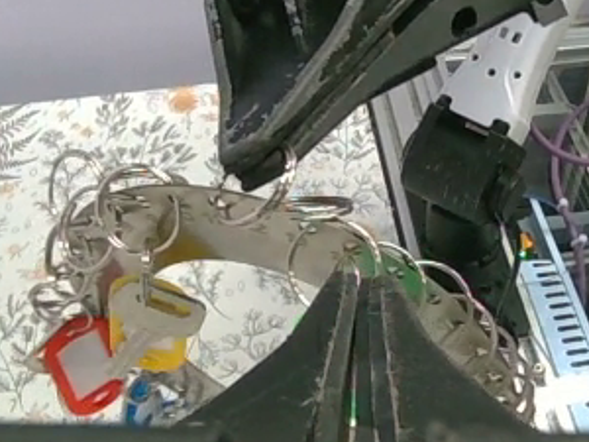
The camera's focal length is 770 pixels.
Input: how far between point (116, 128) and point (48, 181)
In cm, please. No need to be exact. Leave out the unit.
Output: 9
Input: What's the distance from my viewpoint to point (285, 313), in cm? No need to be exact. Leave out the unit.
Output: 63
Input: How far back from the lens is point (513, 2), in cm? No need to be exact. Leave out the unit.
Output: 21
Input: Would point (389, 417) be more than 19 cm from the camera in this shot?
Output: no
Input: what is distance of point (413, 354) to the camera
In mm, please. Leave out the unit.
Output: 99
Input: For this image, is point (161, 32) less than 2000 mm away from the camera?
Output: yes
